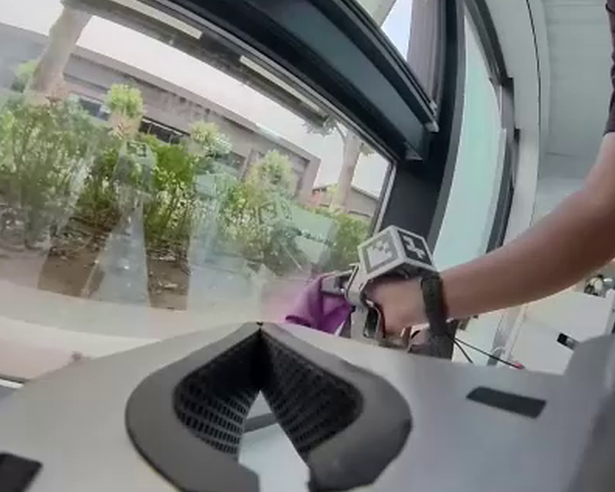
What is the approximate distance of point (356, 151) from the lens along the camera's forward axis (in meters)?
0.445

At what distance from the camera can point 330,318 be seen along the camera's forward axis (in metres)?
0.421

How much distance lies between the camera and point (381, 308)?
1.041 feet

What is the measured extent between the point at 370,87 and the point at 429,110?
18.8cm

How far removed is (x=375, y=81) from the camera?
1.008 feet

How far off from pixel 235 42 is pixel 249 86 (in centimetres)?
6.2

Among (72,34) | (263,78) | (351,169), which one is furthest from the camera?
(351,169)

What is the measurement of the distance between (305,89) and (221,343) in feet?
1.169

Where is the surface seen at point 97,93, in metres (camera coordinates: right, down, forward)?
(-0.232, -0.168, 0.162)

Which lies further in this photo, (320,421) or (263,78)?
(263,78)

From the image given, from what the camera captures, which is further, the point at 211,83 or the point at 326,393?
the point at 211,83

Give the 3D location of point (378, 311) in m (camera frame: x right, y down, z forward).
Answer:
(0.096, 0.088, 0.320)

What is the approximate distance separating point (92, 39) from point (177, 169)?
197 mm

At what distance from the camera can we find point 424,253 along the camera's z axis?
1.079 ft

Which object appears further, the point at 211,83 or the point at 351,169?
the point at 351,169

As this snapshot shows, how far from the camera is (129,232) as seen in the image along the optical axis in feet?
0.803

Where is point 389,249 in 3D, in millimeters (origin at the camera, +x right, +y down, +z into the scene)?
(111, 6, 321)

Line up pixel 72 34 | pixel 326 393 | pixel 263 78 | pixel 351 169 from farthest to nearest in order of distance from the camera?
pixel 351 169
pixel 263 78
pixel 72 34
pixel 326 393

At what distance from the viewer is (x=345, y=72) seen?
26.5cm

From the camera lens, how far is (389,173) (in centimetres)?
52.4

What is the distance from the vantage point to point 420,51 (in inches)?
18.00

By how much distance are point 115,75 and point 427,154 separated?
57.8 cm

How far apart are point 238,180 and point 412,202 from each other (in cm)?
38.4
